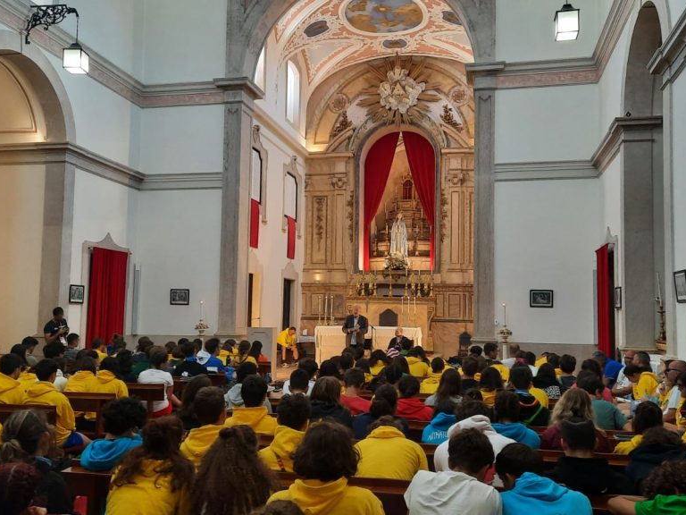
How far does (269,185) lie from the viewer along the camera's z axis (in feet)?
60.3

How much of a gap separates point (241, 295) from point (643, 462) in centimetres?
1191

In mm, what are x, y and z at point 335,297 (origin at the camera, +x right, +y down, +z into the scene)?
(-233, 1238, 21594)

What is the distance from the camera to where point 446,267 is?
845 inches

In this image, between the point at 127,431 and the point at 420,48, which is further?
the point at 420,48

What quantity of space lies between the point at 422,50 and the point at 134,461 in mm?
19759

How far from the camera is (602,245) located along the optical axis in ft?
40.4

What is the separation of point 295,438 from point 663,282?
8156mm

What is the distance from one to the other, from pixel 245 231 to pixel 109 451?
1156 cm

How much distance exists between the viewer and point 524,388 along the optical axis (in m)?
6.04

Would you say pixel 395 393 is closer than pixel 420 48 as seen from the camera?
Yes

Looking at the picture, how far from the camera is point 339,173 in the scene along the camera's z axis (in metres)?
22.0

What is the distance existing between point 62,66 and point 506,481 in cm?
1195

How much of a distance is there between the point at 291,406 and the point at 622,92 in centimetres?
876

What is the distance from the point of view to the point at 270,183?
18484 mm

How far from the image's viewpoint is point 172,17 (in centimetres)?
1520

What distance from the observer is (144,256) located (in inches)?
594

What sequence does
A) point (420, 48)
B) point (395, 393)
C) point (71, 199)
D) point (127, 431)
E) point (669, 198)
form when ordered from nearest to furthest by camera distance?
point (127, 431)
point (395, 393)
point (669, 198)
point (71, 199)
point (420, 48)

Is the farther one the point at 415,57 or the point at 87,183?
the point at 415,57

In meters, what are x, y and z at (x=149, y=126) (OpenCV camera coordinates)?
(-4.20, -2.85, 15.20)

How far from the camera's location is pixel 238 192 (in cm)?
1469

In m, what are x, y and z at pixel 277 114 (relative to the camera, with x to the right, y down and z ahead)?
(-1.77, -3.85, 18.78)

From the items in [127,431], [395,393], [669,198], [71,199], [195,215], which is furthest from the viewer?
[195,215]
